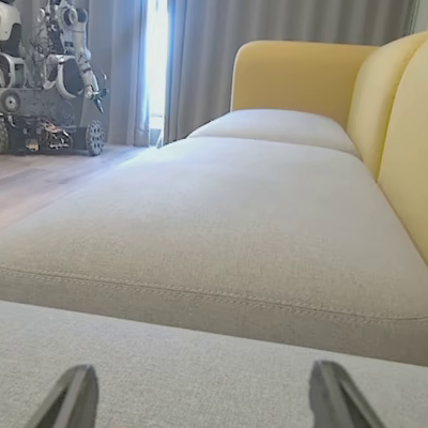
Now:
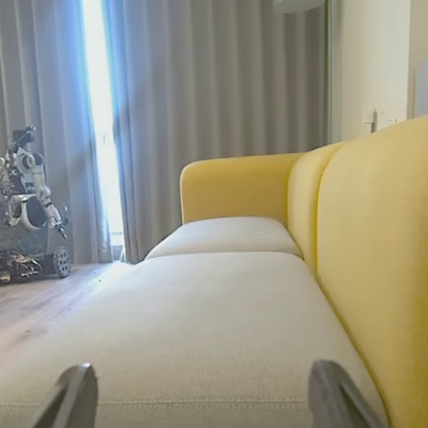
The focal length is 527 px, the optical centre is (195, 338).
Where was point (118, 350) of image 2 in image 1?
[143, 223]
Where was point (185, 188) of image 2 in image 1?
[239, 71]
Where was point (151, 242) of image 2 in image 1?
[193, 126]
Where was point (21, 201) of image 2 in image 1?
[58, 62]
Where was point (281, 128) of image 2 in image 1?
[358, 19]
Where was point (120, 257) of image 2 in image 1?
[157, 142]
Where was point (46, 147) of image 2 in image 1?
[92, 4]
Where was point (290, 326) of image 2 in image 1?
[352, 227]
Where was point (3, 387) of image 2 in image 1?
[1, 246]
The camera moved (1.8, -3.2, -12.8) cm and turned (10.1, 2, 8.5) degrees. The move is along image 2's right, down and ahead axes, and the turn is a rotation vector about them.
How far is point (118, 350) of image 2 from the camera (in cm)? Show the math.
In image 1: (143, 223)
Lens distortion: small
Without the rotation = (143, 223) rotated by (-10.1, -2, -8.5) degrees = (116, 327)
Parallax in y = 327 − 350 = -23 px
Pixels from centre = 327 − 338 = -11 px
Depth = (focal length × move down − pixels from centre × move ahead) / parallax = (527 × (-3.2) − (-11) × (-12.8)) / (-23) = (-1686.4 − 140.8) / (-23) = -1827.2 / (-23) = 79.4 cm
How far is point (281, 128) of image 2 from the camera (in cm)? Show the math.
In image 1: (358, 19)
Lens distortion: too large to triangulate
Depth ≈ 360.2 cm
